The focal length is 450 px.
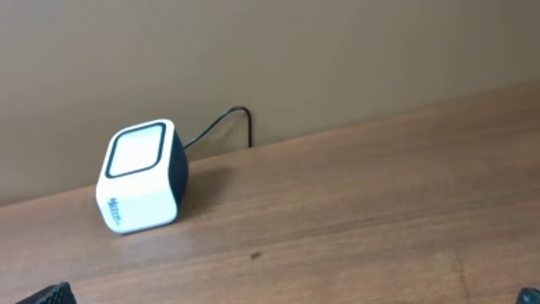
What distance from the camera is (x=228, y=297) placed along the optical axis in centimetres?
38.9

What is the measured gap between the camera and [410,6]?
21.81 inches

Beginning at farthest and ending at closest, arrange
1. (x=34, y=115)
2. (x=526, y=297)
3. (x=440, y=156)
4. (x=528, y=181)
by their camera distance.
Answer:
(x=34, y=115) > (x=440, y=156) > (x=528, y=181) > (x=526, y=297)

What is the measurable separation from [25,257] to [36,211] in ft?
0.42

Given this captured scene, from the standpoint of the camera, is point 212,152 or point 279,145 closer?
point 279,145

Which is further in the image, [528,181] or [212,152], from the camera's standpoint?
[212,152]

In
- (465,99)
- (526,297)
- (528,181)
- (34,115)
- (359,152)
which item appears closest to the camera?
(526,297)

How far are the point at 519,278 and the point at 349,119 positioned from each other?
0.35m

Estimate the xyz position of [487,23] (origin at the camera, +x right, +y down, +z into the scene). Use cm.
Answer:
(27.6, -16.4, 55.4)

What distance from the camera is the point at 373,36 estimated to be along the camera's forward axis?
575 mm

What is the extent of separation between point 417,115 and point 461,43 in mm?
106

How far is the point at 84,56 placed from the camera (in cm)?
62.2

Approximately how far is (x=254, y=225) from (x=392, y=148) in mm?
188

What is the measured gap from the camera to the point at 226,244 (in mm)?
458

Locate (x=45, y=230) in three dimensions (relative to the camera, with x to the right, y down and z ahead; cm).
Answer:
(-29.3, 10.3, 60.7)

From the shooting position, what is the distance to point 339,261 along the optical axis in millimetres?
387

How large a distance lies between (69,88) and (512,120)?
0.58 m

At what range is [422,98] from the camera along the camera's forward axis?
1.991 ft

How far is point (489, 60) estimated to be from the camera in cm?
57.5

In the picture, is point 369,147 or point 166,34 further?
point 166,34

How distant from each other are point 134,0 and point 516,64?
1.653 ft

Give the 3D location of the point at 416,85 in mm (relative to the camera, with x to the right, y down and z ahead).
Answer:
(198, -90, 599)

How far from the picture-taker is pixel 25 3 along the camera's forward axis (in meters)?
0.60
